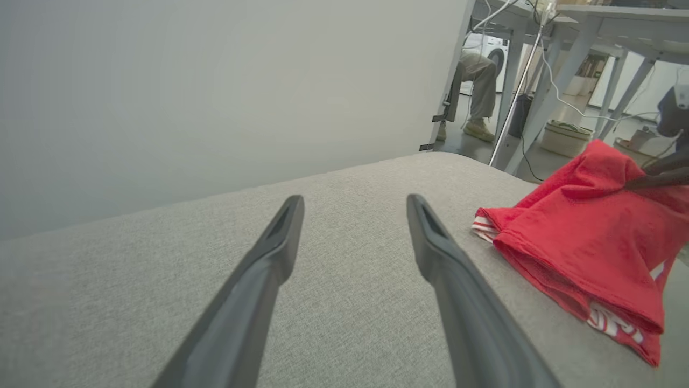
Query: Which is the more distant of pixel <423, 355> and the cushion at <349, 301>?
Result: cushion at <349, 301>
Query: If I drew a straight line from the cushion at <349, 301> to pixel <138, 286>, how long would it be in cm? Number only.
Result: 17.6
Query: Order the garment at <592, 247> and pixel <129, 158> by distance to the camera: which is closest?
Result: garment at <592, 247>
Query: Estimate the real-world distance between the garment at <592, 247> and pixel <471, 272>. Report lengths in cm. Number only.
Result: 30.3
